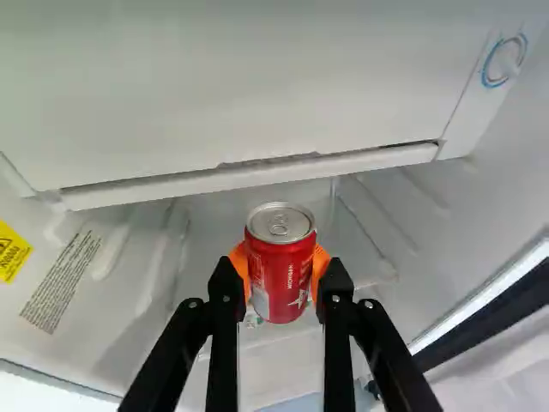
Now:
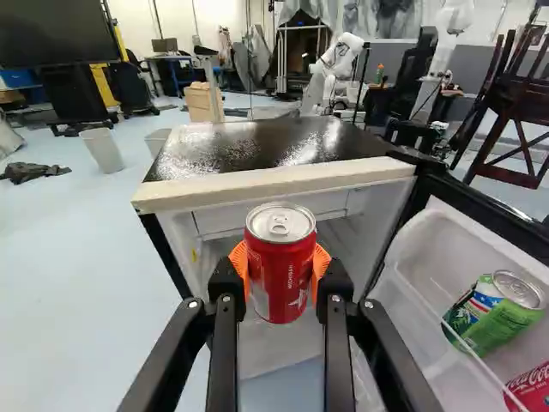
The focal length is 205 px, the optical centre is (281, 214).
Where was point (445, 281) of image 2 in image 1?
out of view
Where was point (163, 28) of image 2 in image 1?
out of view
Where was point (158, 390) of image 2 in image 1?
on the gripper
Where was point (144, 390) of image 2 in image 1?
on the gripper
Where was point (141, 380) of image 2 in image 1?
on the gripper
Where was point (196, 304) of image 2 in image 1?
on the gripper
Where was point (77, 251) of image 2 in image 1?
hidden
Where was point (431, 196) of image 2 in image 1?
out of view
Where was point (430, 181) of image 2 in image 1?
out of view
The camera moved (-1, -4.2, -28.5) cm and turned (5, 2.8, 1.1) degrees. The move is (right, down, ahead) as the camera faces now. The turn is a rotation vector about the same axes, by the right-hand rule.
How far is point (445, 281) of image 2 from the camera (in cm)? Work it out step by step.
In image 1: out of view, so can't triangulate
Depth by eye ≈ 33.1 cm
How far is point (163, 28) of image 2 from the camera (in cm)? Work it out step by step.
In image 1: out of view, so can't triangulate
Depth by eye ≈ 533.5 cm
